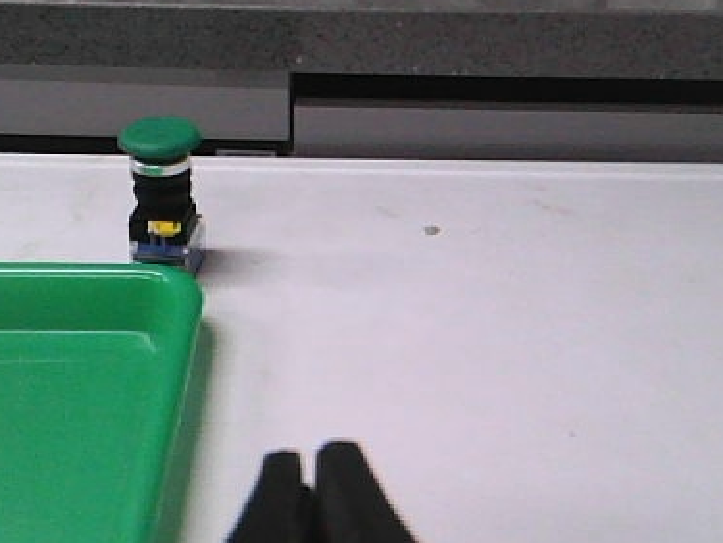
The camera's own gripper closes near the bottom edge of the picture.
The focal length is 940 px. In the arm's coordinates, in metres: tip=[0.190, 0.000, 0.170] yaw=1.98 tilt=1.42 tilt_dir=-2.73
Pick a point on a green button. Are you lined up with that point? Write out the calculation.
Green button: pixel (160, 137)
Going straight down, the gripper lands: below the image
Error right in the image: about -0.074 m
Error up in the image: about 0.325 m
Image right, in the arm's axes = (cos(yaw), sin(yaw)) = (cos(1.98), sin(1.98)) = (-0.398, 0.917)
Image up, in the arm's axes = (-sin(yaw), cos(yaw)) = (-0.917, -0.398)
Move = error right * image right + error up * image up = -0.074 * (-0.398, 0.917) + 0.325 * (-0.917, -0.398) = (-0.269, -0.197) m
Goal = tip + move = (0.190, 0.000) + (-0.269, -0.197) = (-0.079, -0.197) m
Length of the move = sqrt((-0.269)^2 + (-0.197)^2) = 0.333 m
Lined up (within 0.02 m)? 0.333 >= 0.02, so no
